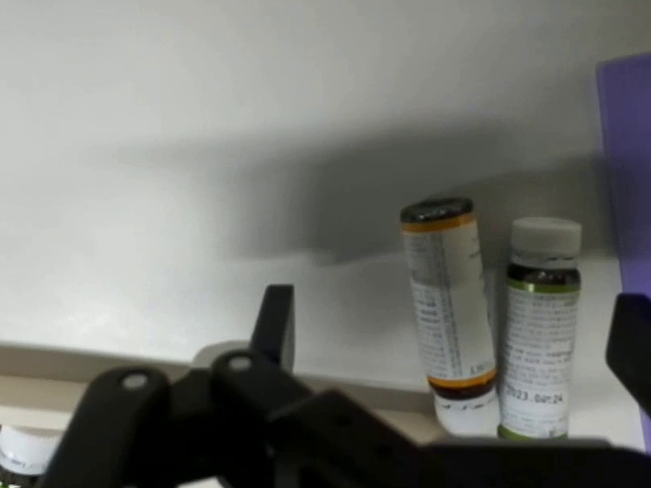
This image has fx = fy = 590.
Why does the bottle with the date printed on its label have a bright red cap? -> The cap on that bottle is actually white, not red.
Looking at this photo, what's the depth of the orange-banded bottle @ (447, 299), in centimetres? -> 18.6 centimeters
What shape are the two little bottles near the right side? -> Roughly cylindrical
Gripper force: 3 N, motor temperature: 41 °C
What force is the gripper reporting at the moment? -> The gripper is reporting a force of 3 N.
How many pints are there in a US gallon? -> There are 8 US pints in a US gallon.
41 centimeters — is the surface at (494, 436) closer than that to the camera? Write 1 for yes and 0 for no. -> 1
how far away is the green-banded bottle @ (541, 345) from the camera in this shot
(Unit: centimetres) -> 19.0 centimeters
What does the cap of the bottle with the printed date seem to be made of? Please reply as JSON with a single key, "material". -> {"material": "plastic"}
